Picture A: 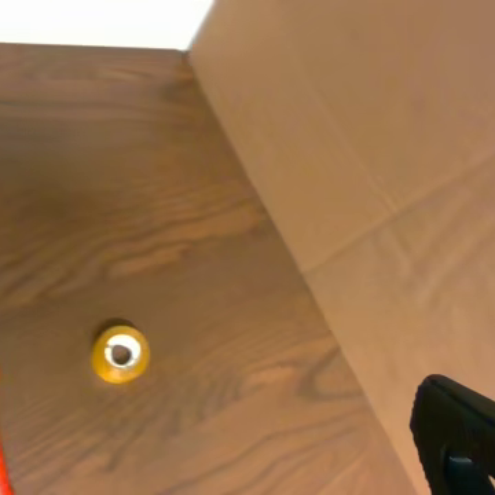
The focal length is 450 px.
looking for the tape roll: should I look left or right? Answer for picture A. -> Left
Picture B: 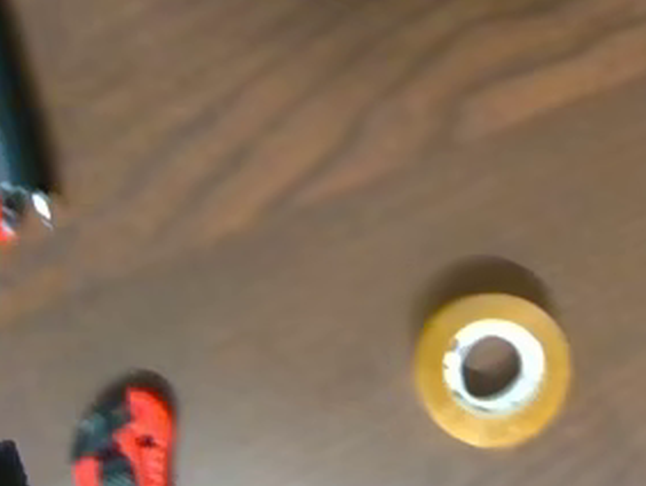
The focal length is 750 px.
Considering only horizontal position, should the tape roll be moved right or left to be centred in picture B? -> Left
